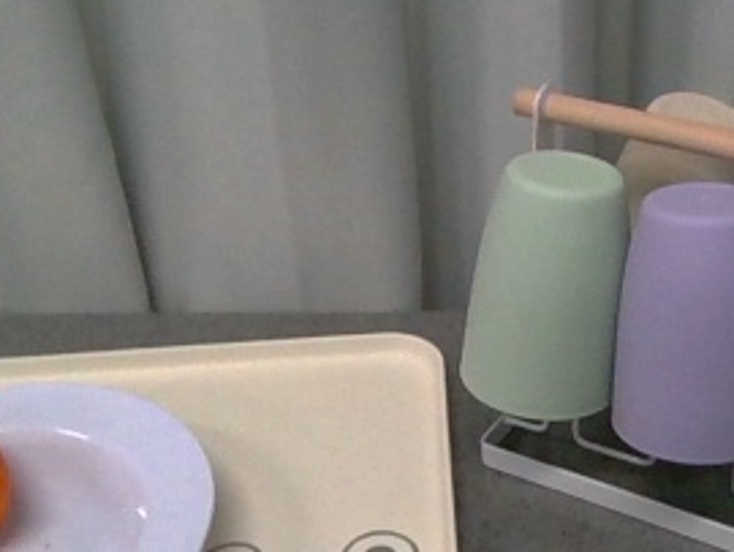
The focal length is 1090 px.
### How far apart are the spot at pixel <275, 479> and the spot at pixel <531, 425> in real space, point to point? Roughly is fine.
14 cm

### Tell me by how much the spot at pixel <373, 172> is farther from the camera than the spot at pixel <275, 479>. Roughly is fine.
10 cm

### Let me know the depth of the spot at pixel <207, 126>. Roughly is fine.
66 cm

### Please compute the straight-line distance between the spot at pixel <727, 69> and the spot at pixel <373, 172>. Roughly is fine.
22 cm

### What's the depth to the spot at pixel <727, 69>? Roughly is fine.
61 cm

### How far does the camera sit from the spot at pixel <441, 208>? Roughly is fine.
69 cm

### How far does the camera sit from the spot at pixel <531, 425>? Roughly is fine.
57 cm

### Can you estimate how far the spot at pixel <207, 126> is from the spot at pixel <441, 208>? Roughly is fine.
15 cm

